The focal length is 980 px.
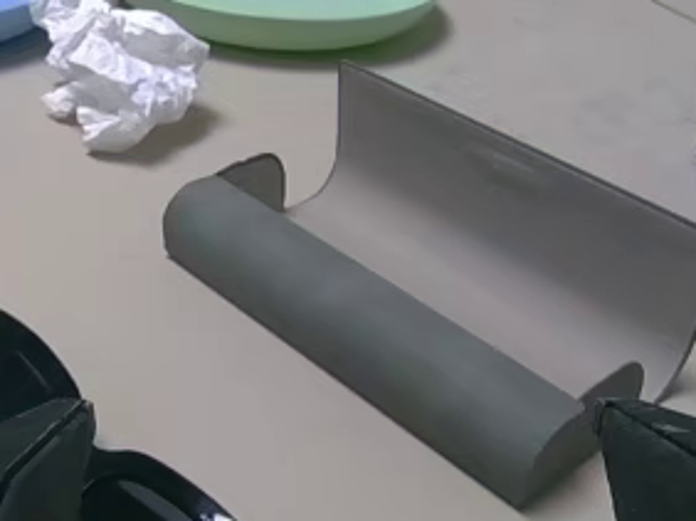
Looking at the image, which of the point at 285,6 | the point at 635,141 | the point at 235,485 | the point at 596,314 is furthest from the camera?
the point at 285,6

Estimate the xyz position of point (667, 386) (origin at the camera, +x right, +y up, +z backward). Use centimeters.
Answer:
(9.6, -3.9, -30.5)

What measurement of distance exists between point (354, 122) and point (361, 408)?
129 mm

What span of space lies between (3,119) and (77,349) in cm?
15.9

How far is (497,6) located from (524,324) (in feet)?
1.100

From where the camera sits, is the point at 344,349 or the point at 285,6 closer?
the point at 344,349

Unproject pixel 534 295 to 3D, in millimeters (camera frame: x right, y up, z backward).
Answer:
(61, -12, -331)

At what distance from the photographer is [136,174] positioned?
375mm

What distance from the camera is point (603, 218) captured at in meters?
0.307

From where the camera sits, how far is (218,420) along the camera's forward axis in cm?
26.2

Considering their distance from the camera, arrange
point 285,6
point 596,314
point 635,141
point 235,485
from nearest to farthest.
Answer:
1. point 235,485
2. point 596,314
3. point 635,141
4. point 285,6

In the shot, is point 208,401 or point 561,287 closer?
point 208,401

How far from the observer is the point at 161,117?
0.391m

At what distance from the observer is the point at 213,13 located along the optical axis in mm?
474

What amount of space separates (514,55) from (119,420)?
356 millimetres

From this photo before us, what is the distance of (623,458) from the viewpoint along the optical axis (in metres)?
0.116

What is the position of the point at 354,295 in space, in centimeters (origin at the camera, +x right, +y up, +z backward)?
(0.1, -1.0, -28.5)

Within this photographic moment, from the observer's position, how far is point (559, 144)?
451 millimetres

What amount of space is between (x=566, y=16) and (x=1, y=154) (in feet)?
1.201

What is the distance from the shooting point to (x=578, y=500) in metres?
0.258

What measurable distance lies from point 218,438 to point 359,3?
0.360 m

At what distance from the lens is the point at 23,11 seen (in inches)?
17.60

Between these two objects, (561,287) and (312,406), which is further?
(561,287)
